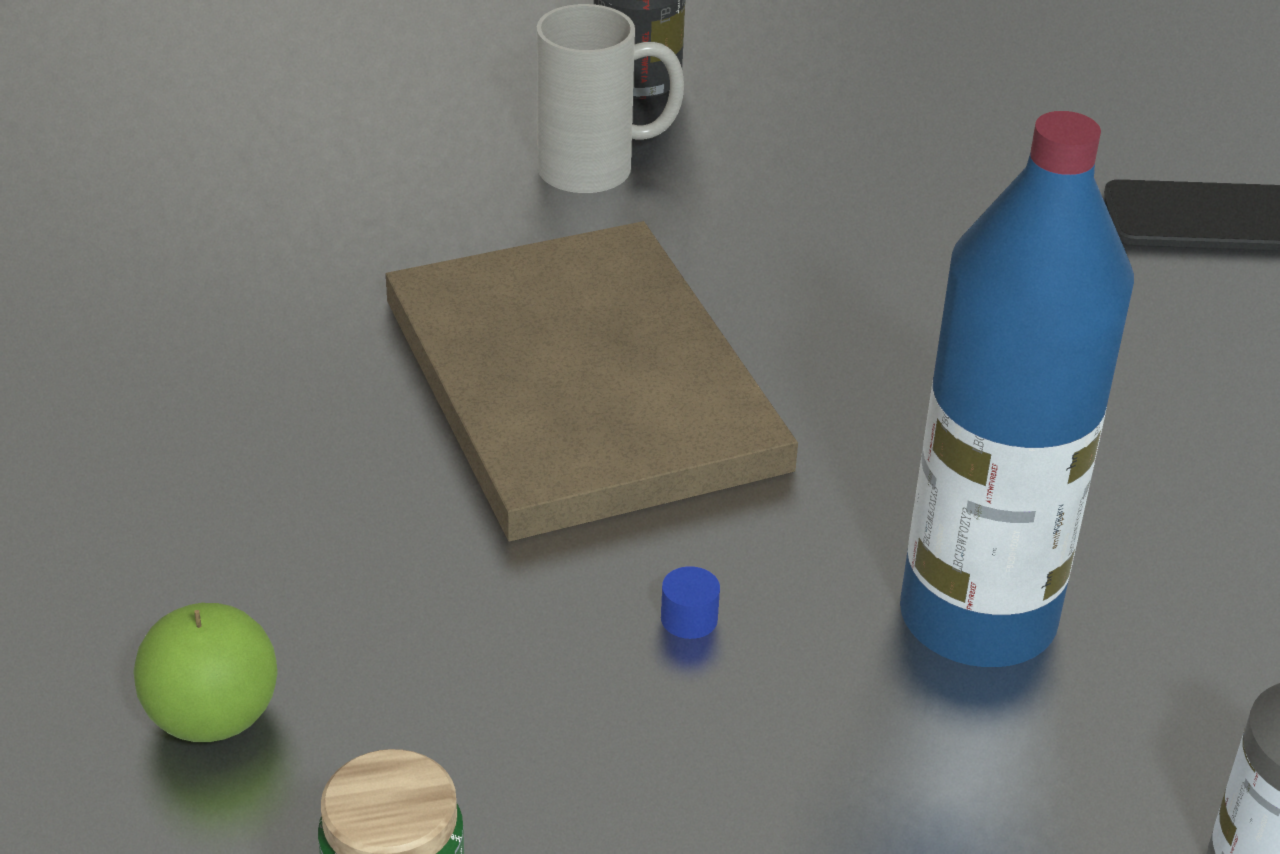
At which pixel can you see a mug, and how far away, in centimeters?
(593, 96), 141.9 centimeters

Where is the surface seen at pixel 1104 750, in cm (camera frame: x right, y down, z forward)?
(24.1, 16.8, 108.0)

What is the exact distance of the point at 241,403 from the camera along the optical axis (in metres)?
1.279

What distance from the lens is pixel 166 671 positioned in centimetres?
102.8

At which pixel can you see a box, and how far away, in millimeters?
[585, 379], 1268 millimeters

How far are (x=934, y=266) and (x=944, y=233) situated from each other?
0.041 metres

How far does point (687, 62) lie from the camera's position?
1613 mm

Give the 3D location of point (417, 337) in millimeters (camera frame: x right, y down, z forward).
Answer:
(-139, -56, 1299)

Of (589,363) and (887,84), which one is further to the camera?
(887,84)

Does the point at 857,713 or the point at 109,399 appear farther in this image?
the point at 109,399

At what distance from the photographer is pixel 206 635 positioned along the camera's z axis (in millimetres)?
1036

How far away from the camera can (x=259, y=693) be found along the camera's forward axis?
3.426 ft

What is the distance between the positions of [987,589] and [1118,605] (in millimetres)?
115

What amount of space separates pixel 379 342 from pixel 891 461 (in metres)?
0.335

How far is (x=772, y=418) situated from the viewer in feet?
4.081

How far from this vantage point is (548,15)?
1434mm

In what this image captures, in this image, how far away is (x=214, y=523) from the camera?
1.195 m

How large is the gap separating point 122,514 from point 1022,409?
1.712 feet

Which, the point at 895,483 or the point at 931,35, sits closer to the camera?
the point at 895,483
